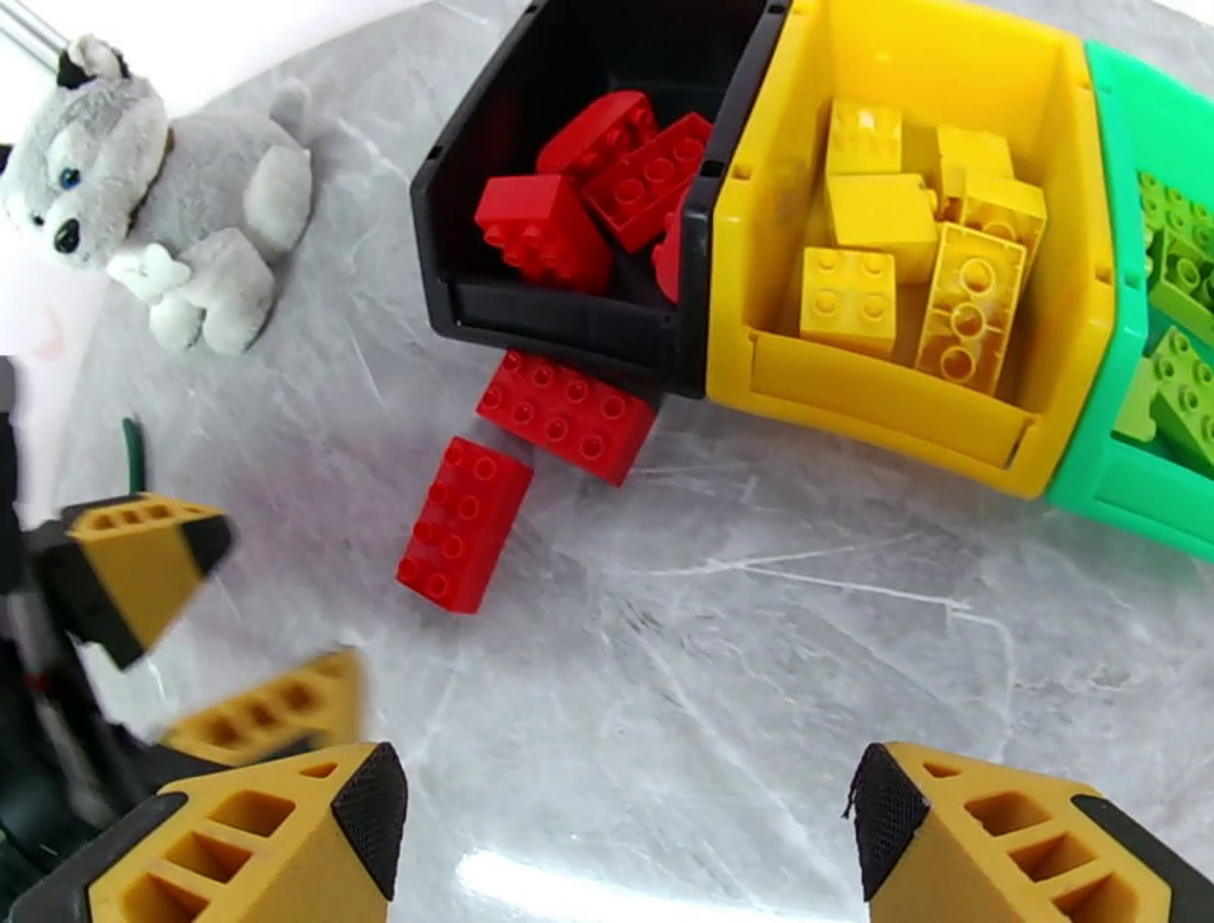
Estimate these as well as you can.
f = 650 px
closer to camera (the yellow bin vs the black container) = yellow bin
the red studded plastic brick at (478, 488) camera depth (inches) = 9.6
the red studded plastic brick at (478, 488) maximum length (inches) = 2.4
